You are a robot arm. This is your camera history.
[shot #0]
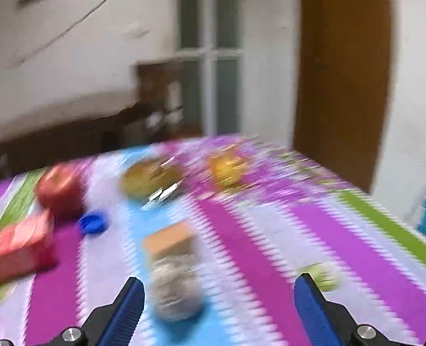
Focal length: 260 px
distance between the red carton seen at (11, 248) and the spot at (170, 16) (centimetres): 234.1
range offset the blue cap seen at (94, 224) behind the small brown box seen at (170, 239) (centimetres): 7.0
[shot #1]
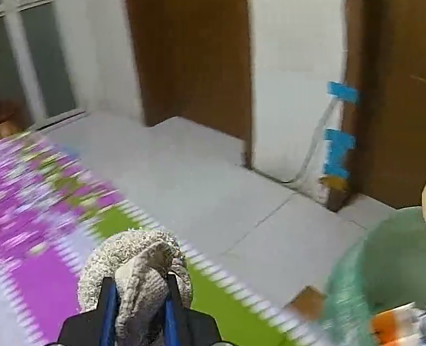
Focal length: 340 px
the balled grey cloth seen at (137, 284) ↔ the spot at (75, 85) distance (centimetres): 269.1
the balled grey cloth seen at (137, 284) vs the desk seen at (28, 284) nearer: balled grey cloth
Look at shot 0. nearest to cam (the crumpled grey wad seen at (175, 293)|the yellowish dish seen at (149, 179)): crumpled grey wad
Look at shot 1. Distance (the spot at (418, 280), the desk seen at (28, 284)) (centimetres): 44.6
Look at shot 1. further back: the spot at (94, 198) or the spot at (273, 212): spot at (273, 212)
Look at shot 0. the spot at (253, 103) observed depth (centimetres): 264.6
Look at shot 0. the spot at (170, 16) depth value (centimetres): 203.0
